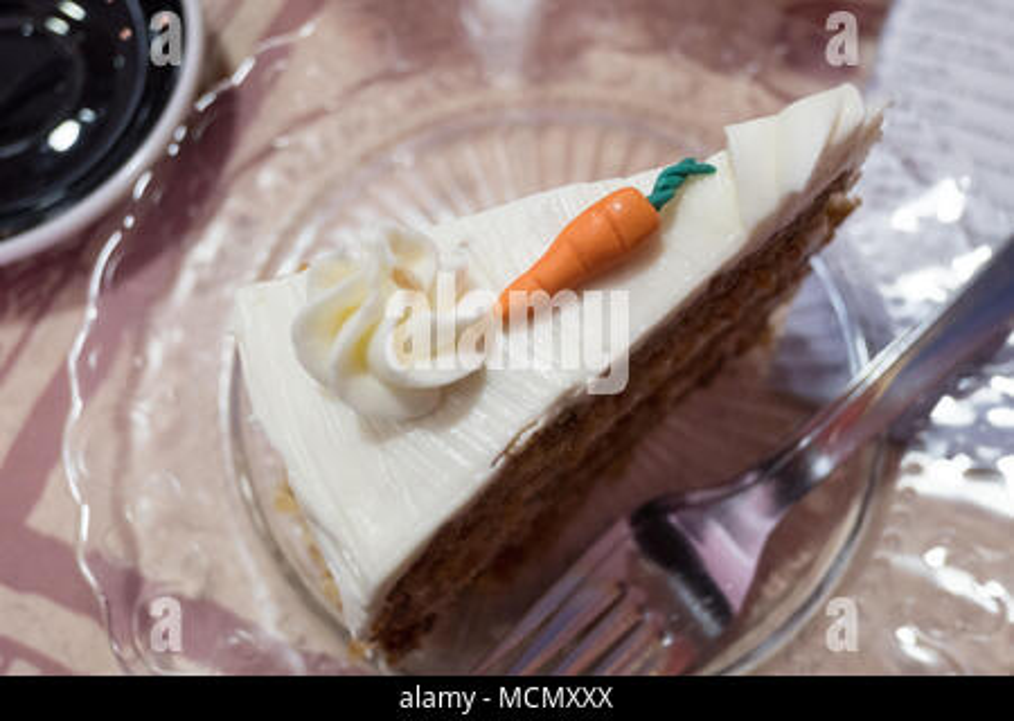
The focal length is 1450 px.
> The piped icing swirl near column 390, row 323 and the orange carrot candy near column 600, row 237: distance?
The distance separating the piped icing swirl near column 390, row 323 and the orange carrot candy near column 600, row 237 is roughly 38 mm.
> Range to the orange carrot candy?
The distance between the lens and the orange carrot candy is 247 mm.
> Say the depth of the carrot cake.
Looking through the camera, the carrot cake is about 247 mm away.
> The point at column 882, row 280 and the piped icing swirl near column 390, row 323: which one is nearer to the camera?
Weighing the point at column 882, row 280 against the piped icing swirl near column 390, row 323 for camera distance, the nearer is the piped icing swirl near column 390, row 323.
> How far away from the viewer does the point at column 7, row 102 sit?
The point at column 7, row 102 lies at roughly 318 mm from the camera.
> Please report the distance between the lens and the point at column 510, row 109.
Relative to the camera, the point at column 510, row 109 sits at a depth of 334 mm.
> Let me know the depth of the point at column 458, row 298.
From the look of it, the point at column 458, row 298 is 250 mm from the camera.
